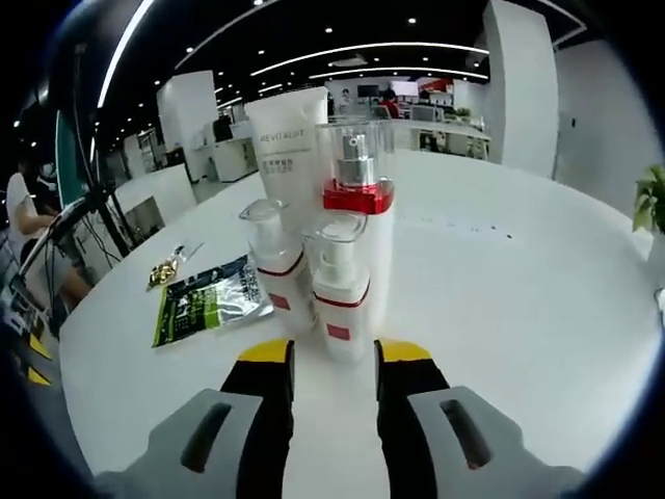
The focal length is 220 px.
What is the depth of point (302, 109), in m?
0.109
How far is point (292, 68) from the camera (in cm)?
432.2
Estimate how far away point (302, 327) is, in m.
0.176
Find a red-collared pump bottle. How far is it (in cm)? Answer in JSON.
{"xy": [277, 252], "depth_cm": 13.3}
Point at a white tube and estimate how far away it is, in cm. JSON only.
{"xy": [285, 119], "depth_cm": 11.5}
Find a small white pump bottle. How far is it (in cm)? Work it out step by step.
Location: (340, 283)
Edge pixels: (313, 287), (369, 285)
Apparent size = √((369 - 313)² + (287 - 285)²) = 56 px
Physical size ≈ 3.1 cm
Distance from the camera = focal length × physical size / apparent size = 220 × 3.1 / 56 = 12.2 cm
